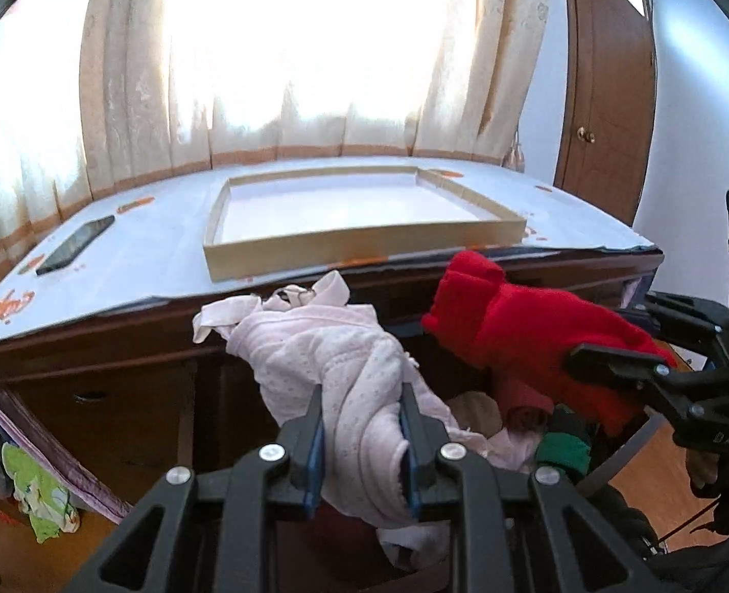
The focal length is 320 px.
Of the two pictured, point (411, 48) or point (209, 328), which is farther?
point (411, 48)

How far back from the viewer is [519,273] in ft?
0.869

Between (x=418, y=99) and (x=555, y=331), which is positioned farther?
(x=418, y=99)

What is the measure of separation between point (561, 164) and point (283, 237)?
1.158 metres

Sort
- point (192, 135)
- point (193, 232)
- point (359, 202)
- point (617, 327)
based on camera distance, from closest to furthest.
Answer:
1. point (617, 327)
2. point (193, 232)
3. point (359, 202)
4. point (192, 135)

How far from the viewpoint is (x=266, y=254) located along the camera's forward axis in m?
0.209

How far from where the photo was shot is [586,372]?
0.110 metres

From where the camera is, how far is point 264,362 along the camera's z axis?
4.82 inches

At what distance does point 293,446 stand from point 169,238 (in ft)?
0.946

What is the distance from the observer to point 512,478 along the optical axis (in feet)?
0.212

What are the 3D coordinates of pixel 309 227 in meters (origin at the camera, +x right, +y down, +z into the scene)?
(-0.052, -0.066, 0.293)

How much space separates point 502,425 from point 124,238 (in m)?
0.452

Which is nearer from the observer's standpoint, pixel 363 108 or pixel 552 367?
pixel 552 367

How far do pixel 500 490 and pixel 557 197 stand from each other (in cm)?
65.5

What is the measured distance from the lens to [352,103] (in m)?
0.608

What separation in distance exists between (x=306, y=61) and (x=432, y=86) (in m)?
0.300

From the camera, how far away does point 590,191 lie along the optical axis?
995 millimetres

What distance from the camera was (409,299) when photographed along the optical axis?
24.1 cm

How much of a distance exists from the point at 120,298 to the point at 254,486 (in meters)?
0.205

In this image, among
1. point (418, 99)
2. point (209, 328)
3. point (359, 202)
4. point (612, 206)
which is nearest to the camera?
point (209, 328)

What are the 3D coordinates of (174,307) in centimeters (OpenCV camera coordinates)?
(-13.0, 0.6, 18.6)

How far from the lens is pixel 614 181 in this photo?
98.9 cm

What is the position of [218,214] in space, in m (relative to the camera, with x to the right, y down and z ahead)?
(-0.143, -0.082, 0.277)
